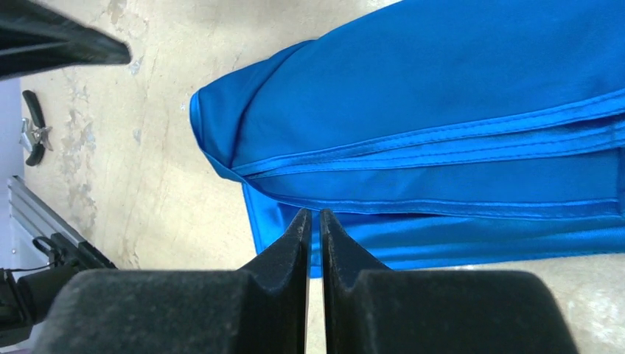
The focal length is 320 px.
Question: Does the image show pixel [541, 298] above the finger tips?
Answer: No

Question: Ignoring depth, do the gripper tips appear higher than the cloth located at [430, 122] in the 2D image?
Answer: No

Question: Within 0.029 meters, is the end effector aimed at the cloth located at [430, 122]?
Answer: No

